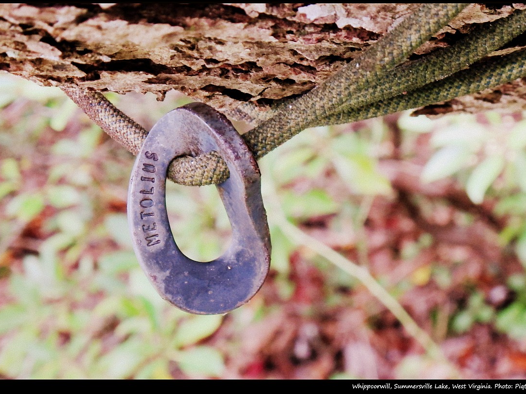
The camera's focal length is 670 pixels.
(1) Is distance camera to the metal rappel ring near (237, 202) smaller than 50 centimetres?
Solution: yes
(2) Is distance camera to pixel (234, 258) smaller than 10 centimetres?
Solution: no
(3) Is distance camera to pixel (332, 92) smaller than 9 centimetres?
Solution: no
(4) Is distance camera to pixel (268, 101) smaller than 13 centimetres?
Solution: no
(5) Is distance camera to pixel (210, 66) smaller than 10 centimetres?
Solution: no
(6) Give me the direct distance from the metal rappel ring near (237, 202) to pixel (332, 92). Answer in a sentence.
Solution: In the real scene, the metal rappel ring near (237, 202) and pixel (332, 92) are separated by 4.3 centimetres, point to point.
